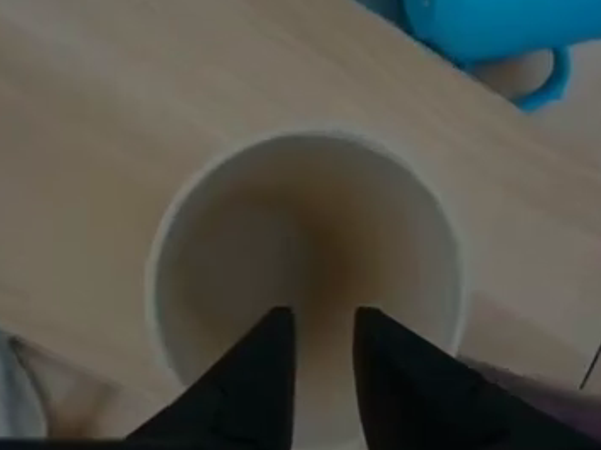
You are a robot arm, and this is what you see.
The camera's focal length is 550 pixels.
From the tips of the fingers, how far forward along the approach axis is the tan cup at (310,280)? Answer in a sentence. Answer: Along where the gripper points, the separation between its tips and the tan cup at (310,280) is 9.0 centimeters.
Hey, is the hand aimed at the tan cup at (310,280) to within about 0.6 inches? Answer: no
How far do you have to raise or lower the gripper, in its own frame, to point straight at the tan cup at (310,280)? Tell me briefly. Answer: Go 2.6 centimeters down.
